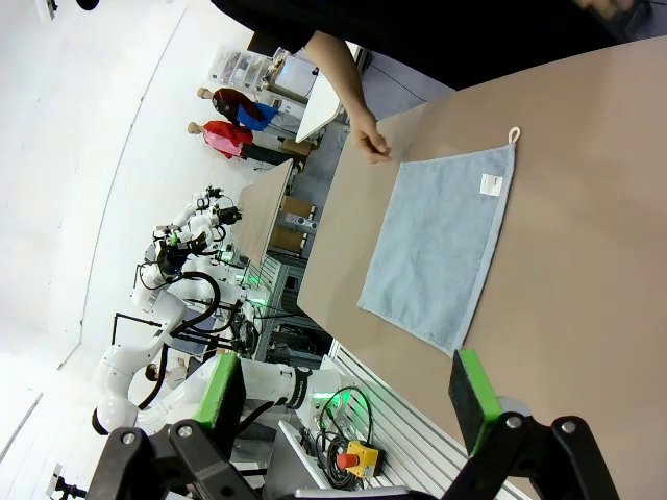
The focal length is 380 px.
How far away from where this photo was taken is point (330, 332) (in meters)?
0.937

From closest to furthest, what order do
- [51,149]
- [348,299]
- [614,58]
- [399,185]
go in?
[614,58] < [399,185] < [348,299] < [51,149]

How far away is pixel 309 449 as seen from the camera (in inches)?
43.83

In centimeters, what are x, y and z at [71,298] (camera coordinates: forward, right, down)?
(415.6, -349.8, 55.1)

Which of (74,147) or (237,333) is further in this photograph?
(74,147)

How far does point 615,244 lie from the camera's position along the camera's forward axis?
1.130ft

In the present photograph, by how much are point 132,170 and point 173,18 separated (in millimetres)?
2116

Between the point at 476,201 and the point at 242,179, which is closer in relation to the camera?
the point at 476,201

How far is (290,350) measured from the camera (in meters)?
2.461

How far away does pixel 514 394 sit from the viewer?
0.419 meters

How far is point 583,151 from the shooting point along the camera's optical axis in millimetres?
408

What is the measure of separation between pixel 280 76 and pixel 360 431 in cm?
411.2

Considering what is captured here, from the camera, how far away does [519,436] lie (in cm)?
9.0

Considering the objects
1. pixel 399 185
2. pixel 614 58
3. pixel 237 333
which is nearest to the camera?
pixel 614 58

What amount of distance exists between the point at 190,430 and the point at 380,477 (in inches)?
33.66

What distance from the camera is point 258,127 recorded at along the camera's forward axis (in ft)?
15.411

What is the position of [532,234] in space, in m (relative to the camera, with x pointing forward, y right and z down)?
(0.466, 0.268, -0.030)

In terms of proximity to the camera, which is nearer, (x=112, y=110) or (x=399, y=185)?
(x=399, y=185)

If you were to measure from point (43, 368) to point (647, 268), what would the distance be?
525.4 cm

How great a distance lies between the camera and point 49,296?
13.167ft

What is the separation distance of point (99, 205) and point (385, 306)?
463.8 centimetres

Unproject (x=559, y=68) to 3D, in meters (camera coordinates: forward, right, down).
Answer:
(0.462, 0.348, -0.293)

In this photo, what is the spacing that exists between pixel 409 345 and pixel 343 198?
56.9 cm
